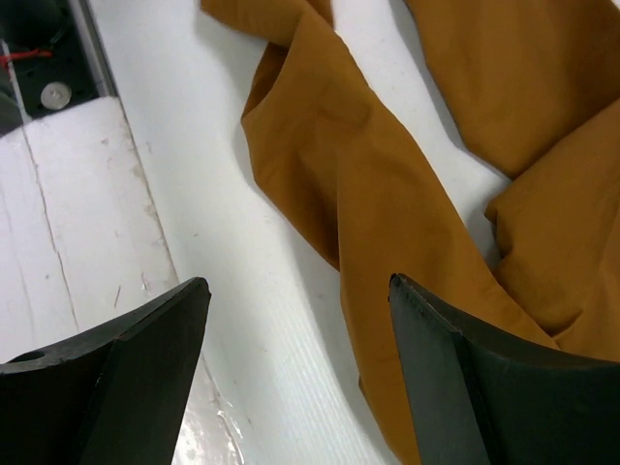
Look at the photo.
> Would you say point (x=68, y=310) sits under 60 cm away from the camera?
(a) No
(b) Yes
b
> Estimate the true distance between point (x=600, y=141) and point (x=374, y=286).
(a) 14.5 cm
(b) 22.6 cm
b
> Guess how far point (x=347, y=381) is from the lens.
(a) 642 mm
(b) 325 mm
b
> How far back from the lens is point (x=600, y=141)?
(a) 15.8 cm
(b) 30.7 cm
b
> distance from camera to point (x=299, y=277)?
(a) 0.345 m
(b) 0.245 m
a
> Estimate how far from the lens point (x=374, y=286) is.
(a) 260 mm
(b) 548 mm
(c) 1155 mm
a
